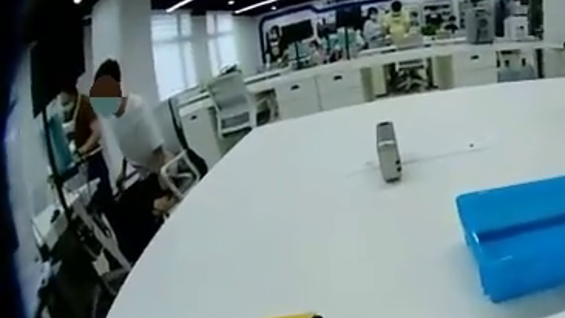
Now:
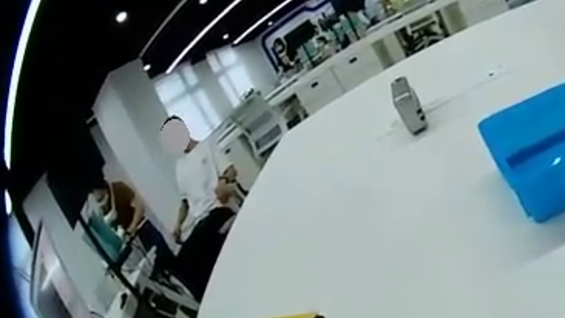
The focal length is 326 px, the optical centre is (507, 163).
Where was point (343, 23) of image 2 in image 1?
[339, 36]
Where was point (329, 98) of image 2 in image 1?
[305, 108]
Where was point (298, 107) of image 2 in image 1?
[272, 102]
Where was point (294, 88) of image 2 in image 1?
[274, 83]
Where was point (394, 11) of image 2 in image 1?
[390, 43]
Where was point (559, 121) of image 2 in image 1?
[530, 213]
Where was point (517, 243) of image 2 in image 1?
[471, 315]
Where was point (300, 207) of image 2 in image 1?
[258, 212]
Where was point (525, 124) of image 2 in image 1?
[499, 208]
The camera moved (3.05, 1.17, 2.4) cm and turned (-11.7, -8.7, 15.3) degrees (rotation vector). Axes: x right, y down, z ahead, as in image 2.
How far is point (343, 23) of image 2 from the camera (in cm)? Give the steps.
Match in image 1: (339, 36)
Lens distortion: too large to triangulate
Estimated depth ≈ 454.7 cm
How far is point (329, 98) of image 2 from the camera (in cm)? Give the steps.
Match in image 1: (305, 108)
Lens distortion: too large to triangulate
Estimated depth ≈ 241.5 cm
